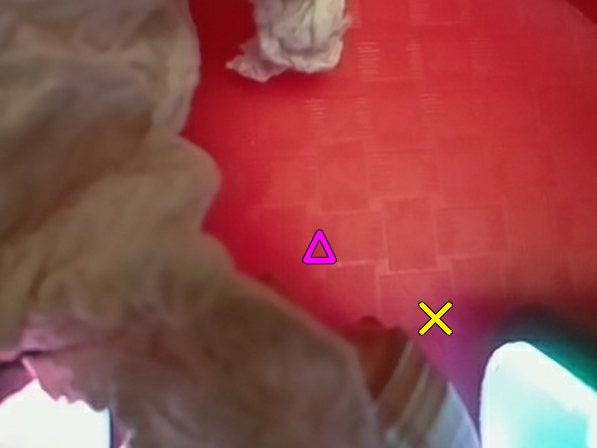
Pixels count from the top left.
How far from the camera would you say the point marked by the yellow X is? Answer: 3.7 in
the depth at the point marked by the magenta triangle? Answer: 3.7 in
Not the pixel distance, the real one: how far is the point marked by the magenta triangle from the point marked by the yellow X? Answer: 0.9 in
